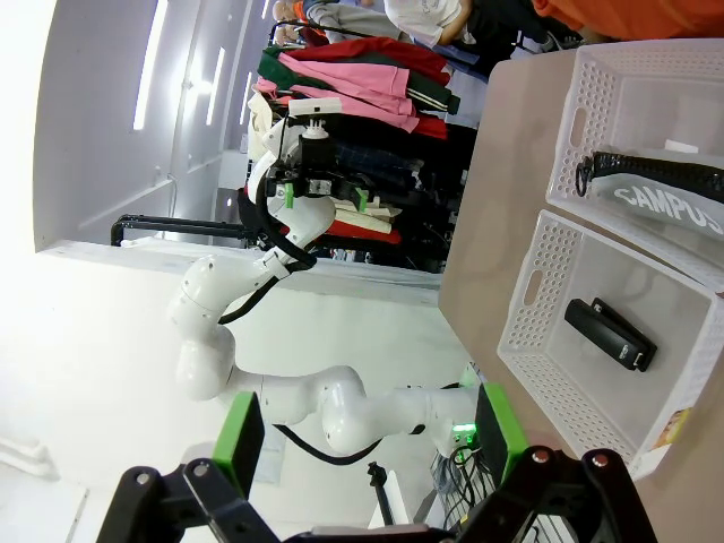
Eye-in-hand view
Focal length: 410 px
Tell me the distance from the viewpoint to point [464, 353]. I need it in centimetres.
I'd say 214.5 centimetres.

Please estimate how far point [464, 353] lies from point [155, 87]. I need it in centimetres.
Estimated: 306.2 centimetres.

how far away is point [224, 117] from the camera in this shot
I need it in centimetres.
474.1 centimetres, roughly.

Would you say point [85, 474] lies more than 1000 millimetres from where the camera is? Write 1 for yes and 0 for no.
1

